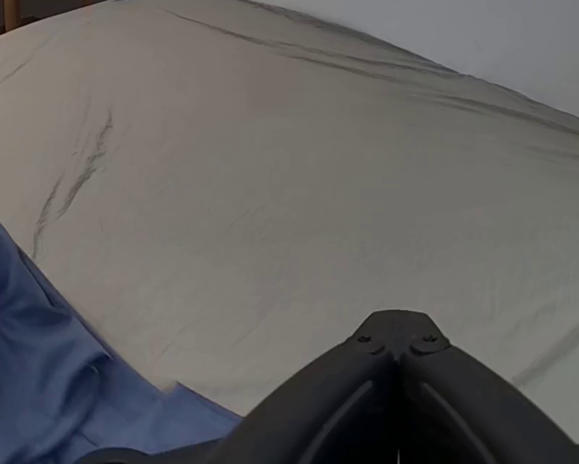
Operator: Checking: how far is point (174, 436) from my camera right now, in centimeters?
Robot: 37.8 cm
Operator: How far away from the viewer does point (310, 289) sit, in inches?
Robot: 20.8 in
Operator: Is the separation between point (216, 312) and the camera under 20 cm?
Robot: no
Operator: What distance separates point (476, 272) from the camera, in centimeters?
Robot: 57.1 cm
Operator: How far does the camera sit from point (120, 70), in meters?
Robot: 0.876 m
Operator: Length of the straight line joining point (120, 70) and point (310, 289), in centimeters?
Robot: 69.5 cm
